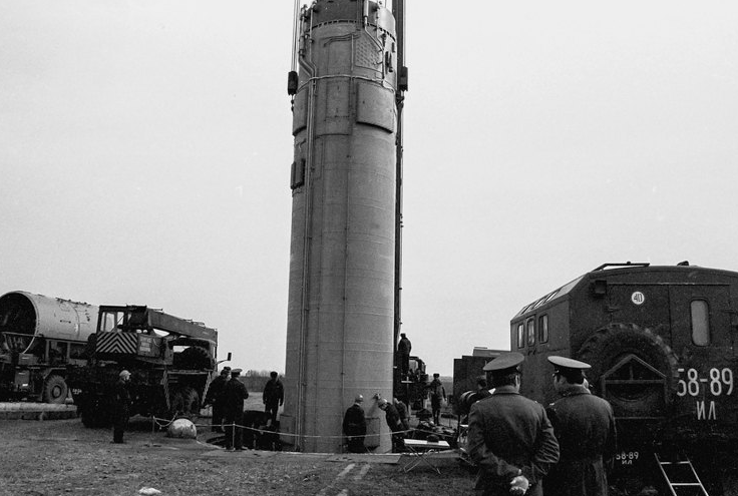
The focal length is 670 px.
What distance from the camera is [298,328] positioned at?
1889 cm

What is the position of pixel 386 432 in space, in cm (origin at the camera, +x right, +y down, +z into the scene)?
(49, 511, 1867)

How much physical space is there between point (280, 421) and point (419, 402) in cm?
785

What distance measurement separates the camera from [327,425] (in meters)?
17.9

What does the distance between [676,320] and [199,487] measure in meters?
7.51

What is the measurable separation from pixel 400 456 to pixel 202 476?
3996mm

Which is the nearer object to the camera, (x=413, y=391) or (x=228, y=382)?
(x=228, y=382)

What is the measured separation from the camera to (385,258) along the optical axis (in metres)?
19.2

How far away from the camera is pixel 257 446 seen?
61.2 ft

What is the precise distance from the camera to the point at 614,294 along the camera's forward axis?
9109 mm

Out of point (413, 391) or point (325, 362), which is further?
point (413, 391)

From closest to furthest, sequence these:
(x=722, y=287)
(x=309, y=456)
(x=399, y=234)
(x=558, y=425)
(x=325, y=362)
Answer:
1. (x=558, y=425)
2. (x=722, y=287)
3. (x=309, y=456)
4. (x=325, y=362)
5. (x=399, y=234)

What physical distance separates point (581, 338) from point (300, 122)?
42.7ft

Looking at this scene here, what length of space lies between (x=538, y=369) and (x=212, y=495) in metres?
5.49

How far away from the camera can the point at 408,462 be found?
41.6 feet

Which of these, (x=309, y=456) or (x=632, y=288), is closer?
(x=632, y=288)

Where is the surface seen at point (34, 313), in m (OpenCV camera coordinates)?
(-12.22, 2.38, 24.85)

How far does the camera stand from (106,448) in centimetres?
1511

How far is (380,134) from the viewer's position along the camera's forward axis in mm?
19504

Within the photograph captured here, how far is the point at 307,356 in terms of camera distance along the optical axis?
18414 millimetres

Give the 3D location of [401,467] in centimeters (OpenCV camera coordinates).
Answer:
(61, 411, 1260)

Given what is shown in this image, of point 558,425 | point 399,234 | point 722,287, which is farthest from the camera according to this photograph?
point 399,234

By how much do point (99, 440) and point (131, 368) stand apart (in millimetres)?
3806
